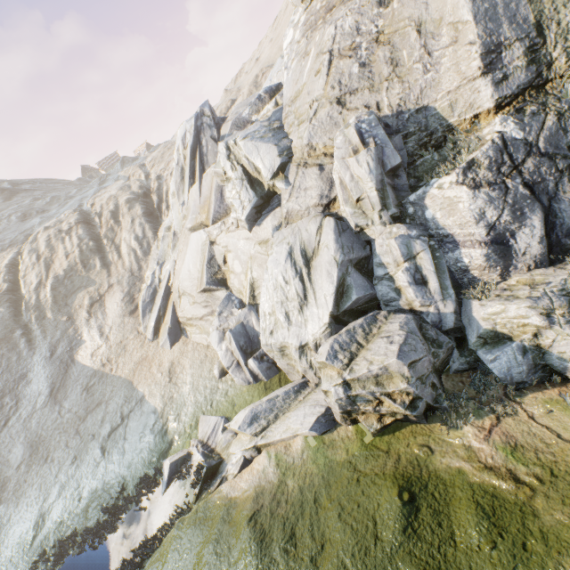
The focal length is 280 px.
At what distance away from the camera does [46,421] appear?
1889 cm

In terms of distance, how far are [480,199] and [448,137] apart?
249cm

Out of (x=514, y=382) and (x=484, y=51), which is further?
(x=484, y=51)

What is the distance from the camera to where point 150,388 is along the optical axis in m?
17.3

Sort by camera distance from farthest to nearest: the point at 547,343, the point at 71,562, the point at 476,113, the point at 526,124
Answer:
1. the point at 71,562
2. the point at 476,113
3. the point at 526,124
4. the point at 547,343

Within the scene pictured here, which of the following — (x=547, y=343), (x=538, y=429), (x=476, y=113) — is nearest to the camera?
(x=538, y=429)

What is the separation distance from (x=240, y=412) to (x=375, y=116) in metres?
12.6

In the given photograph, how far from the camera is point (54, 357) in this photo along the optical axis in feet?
74.7

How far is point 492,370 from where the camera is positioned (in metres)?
7.36

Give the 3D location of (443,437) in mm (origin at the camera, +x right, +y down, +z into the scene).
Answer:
(4144, 3982, 7430)

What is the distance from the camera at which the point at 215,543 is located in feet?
27.0

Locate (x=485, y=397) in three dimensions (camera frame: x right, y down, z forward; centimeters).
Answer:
(537, 301, 762)

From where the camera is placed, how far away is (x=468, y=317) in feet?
28.3

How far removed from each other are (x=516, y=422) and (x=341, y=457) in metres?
4.54

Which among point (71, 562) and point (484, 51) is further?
point (71, 562)

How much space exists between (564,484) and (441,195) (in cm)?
772

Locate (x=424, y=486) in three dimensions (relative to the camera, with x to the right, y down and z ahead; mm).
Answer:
(3278, 4745, 6703)

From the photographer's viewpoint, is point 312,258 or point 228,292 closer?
point 312,258

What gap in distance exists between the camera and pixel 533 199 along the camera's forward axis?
8.09m

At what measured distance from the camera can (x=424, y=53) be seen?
991cm

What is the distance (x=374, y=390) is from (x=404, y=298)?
133 inches

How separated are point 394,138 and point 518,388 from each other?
8591mm

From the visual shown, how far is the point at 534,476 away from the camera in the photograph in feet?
19.0
